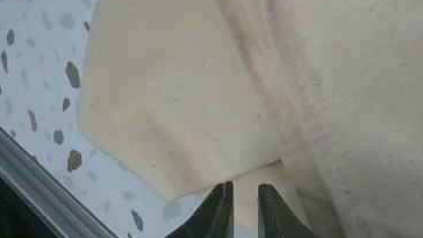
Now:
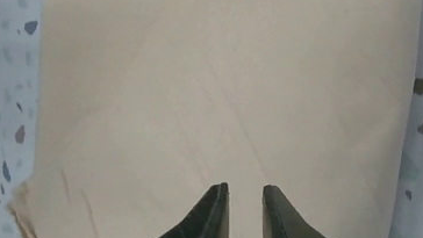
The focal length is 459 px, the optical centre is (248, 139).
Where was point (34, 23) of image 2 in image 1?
out of view
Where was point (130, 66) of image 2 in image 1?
out of view
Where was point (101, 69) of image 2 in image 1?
out of view
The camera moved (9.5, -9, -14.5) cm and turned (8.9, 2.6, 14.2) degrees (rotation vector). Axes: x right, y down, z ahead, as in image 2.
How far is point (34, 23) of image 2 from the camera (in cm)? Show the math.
In image 1: out of view, so can't triangulate
Depth: about 37.5 cm
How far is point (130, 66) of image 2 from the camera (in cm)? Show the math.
In image 1: out of view, so can't triangulate
Depth: about 32.1 cm
